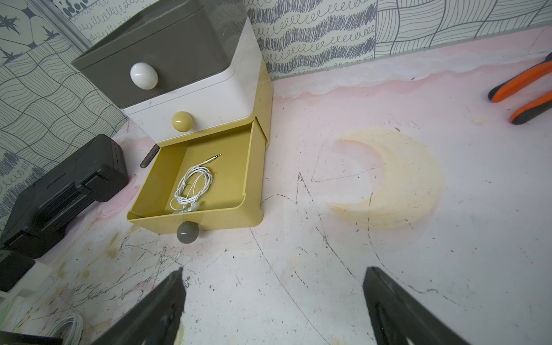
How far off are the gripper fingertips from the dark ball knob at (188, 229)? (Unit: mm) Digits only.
206
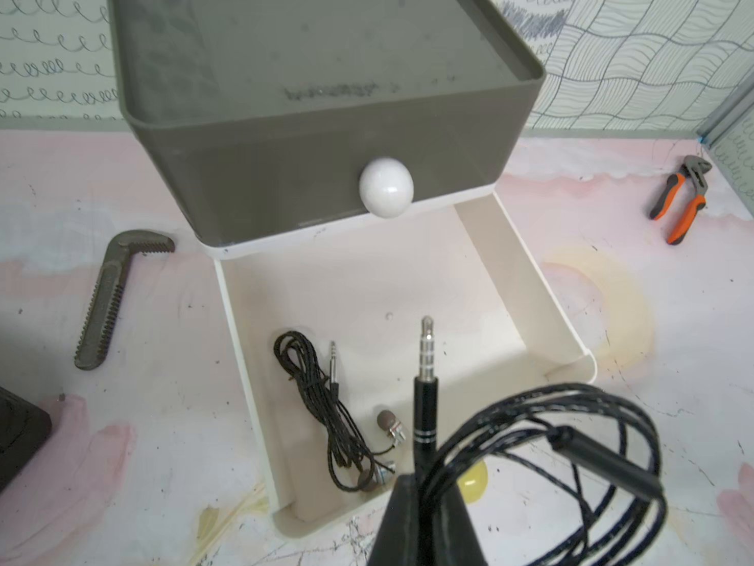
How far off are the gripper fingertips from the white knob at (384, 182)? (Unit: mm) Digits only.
131
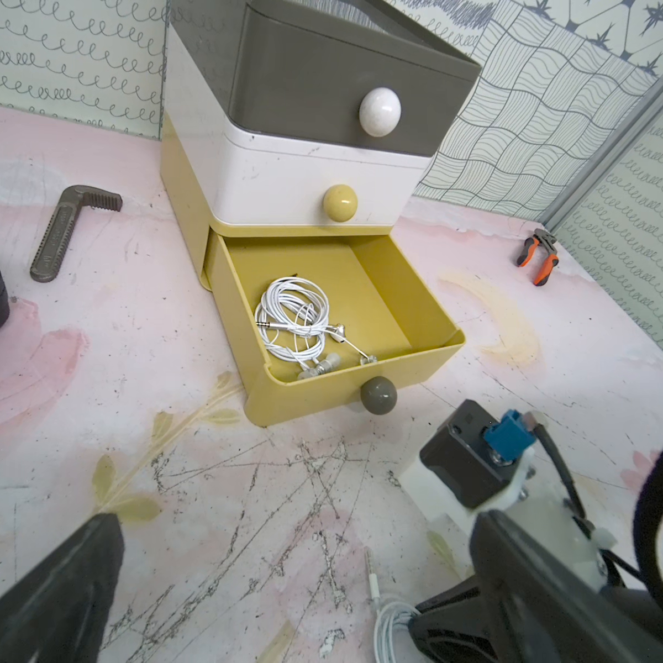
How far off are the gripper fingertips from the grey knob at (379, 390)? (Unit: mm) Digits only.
206
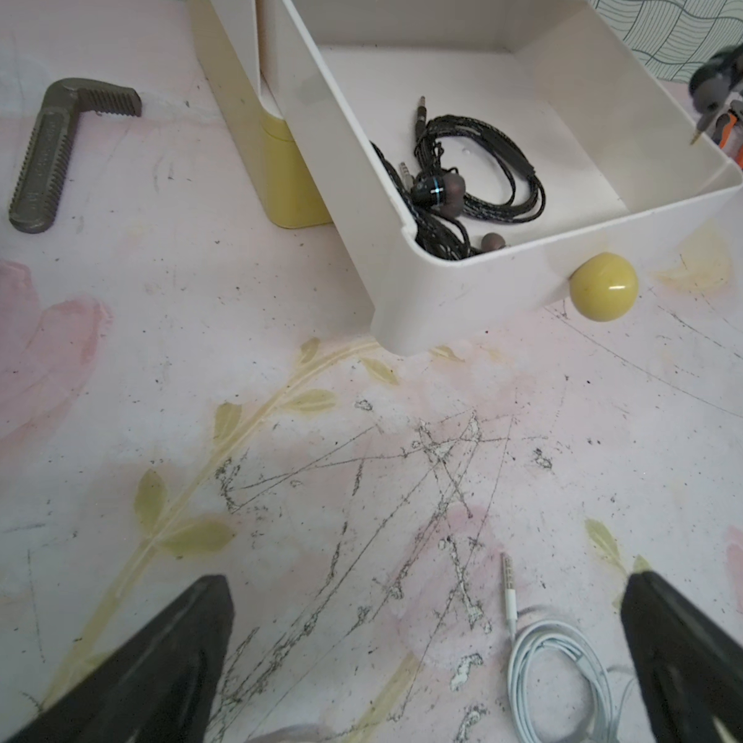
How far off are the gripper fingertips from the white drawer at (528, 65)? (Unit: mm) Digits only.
323
